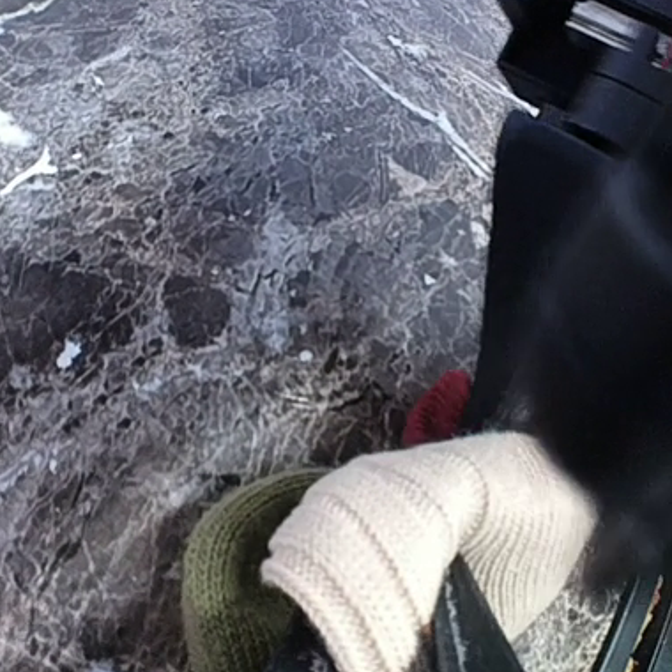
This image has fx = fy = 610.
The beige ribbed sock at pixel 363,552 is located 3 cm from the end effector's fingertips.
